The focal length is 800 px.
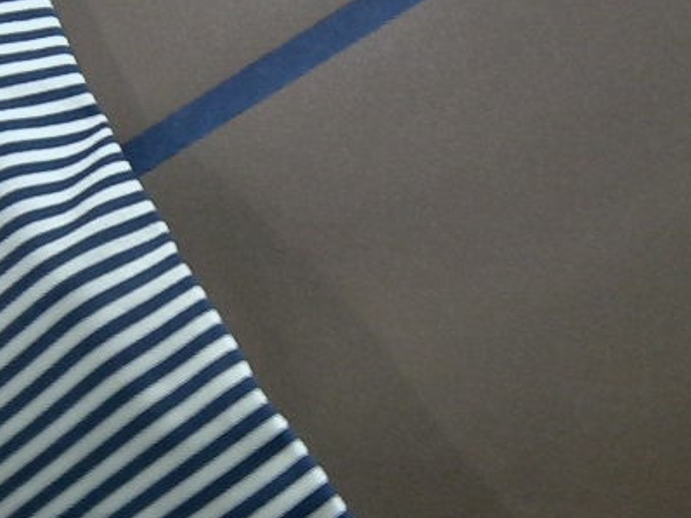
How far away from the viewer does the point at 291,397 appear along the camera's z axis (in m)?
0.18

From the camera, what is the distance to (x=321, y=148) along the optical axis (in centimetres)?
18.8

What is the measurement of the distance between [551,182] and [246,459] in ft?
0.29

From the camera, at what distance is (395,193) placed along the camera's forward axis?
7.21 inches

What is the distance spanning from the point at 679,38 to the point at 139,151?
13.0 centimetres

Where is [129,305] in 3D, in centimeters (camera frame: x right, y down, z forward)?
(-4.5, 1.0, 16.7)

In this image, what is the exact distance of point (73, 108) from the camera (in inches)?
7.40

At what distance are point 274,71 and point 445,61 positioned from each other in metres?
0.04

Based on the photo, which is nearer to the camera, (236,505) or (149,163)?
(236,505)

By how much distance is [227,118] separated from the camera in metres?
0.19

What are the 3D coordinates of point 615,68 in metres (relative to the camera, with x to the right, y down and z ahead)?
(0.061, -0.043, 0.181)

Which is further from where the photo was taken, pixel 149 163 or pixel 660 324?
pixel 149 163

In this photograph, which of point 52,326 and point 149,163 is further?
point 149,163

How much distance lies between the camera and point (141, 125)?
19.6 centimetres

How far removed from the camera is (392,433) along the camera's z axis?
0.17 metres

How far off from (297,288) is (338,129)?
1.54 inches

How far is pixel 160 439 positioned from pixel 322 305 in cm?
4.5

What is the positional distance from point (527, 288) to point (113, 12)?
125 mm

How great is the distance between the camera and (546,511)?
166 mm

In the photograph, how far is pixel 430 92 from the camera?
0.612 ft

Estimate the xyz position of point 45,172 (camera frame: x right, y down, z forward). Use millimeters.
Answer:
(-68, -20, 179)
